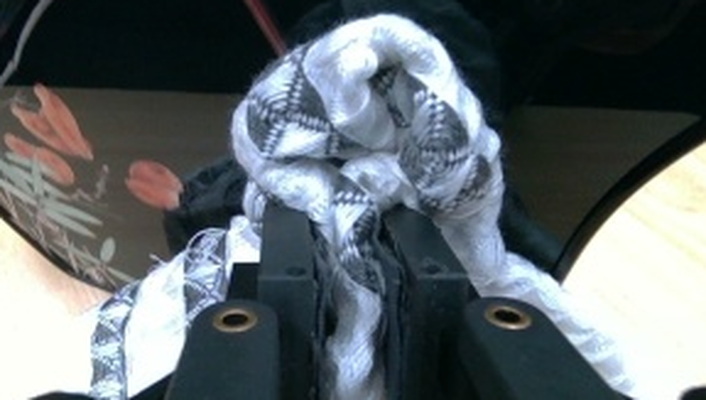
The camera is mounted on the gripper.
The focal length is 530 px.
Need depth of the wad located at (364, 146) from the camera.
91 millimeters
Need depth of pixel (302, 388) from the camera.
75 millimeters
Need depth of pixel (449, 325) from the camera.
77 millimeters
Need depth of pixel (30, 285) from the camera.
190 millimeters
